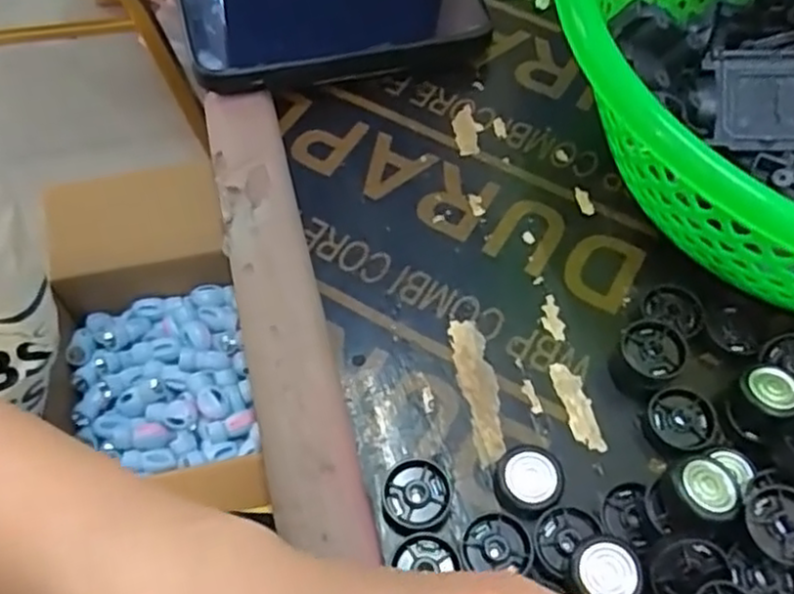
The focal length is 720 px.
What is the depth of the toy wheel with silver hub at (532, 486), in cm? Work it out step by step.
Edges: (528, 445), (528, 518)
Physical size ≈ 2.6 cm
Apparent size = 518 − 445 = 73 px
Distance = focal length × physical size ÷ apparent size = 720 × 2.6 ÷ 73 = 25.6 cm
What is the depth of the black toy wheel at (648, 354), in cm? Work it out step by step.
Edges: (609, 358), (686, 358)
Physical size ≈ 2.9 cm
Apparent size = 686 − 609 = 77 px
Distance = focal length × physical size ÷ apparent size = 720 × 2.9 ÷ 77 = 27.1 cm
